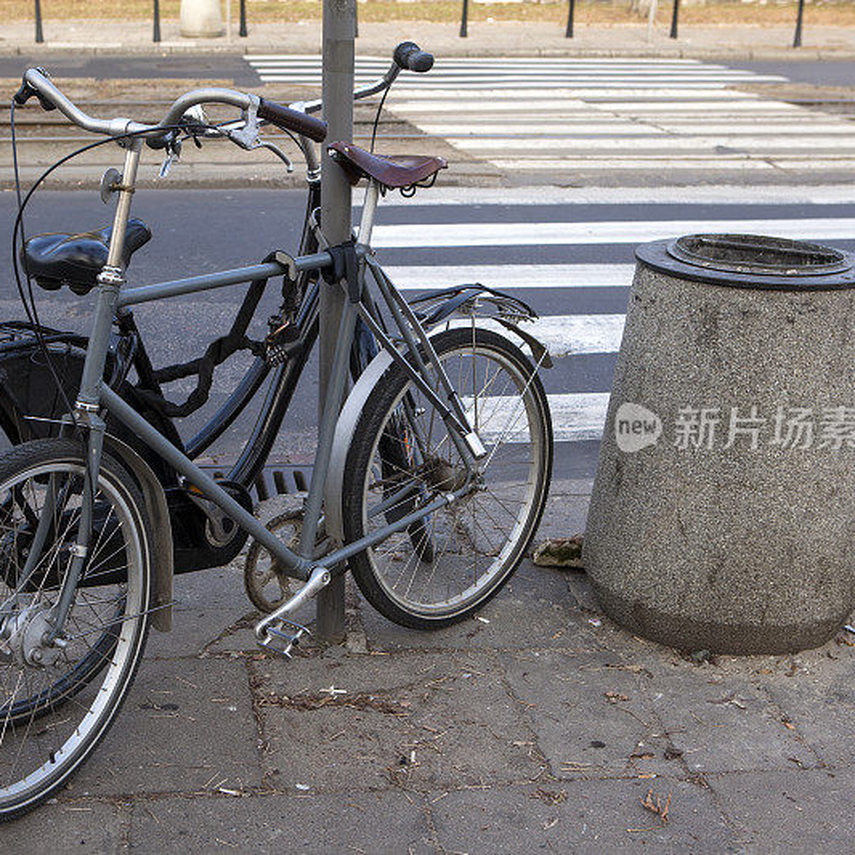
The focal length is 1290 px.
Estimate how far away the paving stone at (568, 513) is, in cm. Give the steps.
Edges: (571, 479), (558, 537)
Real size ≈ 22.7 cm
Size in pixels = √((571 - 558)² + (537 - 479)²) = 59 px
Distance = focal length · real size / size in pixels = 1290 · 22.7 / 59 = 496.3 cm
